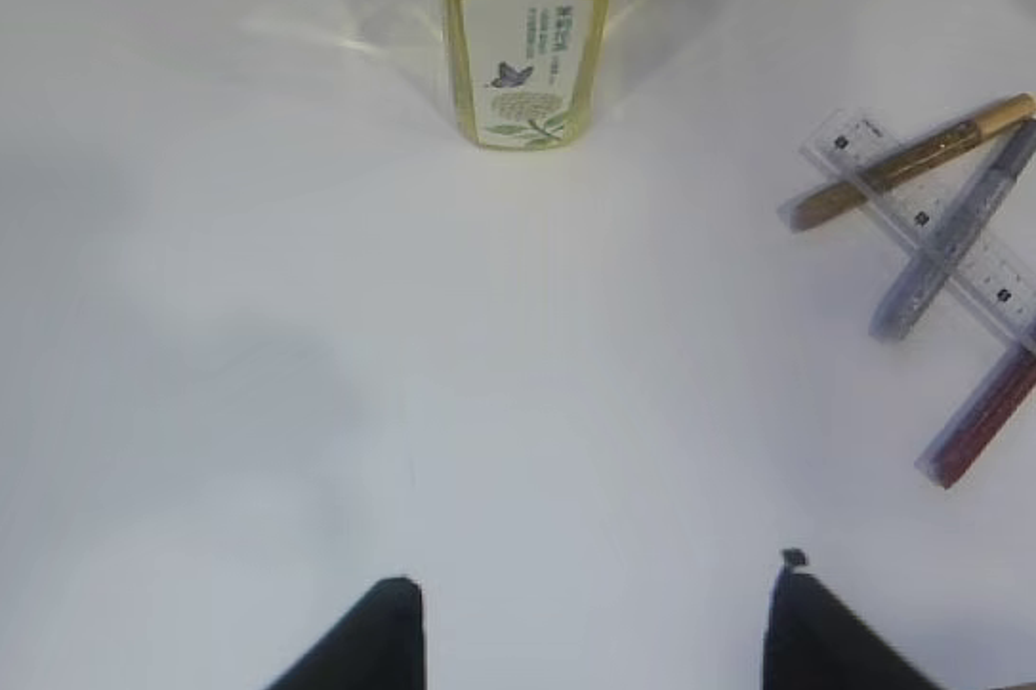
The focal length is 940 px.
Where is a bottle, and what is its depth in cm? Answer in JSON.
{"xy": [525, 27], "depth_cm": 32.4}
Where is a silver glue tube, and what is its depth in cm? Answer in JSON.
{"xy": [932, 269], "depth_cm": 43.2}
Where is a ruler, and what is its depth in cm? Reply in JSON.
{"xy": [1004, 292], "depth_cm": 44.0}
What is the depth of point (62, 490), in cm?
39.1
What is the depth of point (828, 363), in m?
0.428
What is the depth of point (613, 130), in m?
0.436
